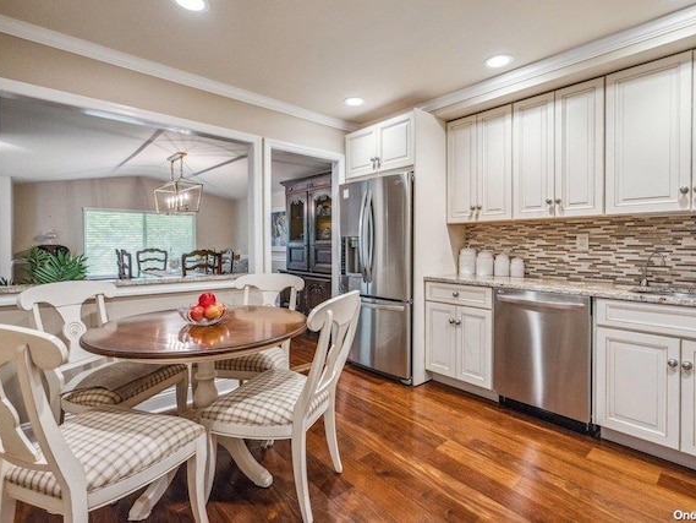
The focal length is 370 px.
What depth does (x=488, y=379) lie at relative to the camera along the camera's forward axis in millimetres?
2596

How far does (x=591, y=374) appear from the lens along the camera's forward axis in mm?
2088

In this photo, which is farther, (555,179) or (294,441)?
(555,179)

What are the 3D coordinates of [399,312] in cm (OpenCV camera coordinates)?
(43, 42, 301)

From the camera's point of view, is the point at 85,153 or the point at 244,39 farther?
the point at 85,153

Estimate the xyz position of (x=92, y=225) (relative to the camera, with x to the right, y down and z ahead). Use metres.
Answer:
(-4.58, -0.64, 6.81)

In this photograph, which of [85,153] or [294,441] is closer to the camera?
[294,441]

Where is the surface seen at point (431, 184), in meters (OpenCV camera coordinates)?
(0.70, -0.65, 3.05)

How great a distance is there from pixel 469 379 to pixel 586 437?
2.64 feet

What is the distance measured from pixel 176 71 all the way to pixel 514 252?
2909mm

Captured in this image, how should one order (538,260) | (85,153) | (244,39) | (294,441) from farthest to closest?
(85,153)
(538,260)
(244,39)
(294,441)

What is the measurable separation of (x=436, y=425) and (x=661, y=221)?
1951mm

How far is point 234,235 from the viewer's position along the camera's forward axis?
28.0ft

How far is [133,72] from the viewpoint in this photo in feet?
8.16

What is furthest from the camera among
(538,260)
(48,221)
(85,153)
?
(48,221)

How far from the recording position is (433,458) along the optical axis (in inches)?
77.0

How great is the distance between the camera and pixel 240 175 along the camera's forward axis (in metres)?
6.63

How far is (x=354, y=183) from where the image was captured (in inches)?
132

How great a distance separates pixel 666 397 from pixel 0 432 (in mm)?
2730

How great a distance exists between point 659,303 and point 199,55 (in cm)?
304

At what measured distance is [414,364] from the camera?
2.97m

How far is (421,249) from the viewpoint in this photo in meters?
2.97

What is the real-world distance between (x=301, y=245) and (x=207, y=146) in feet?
5.83
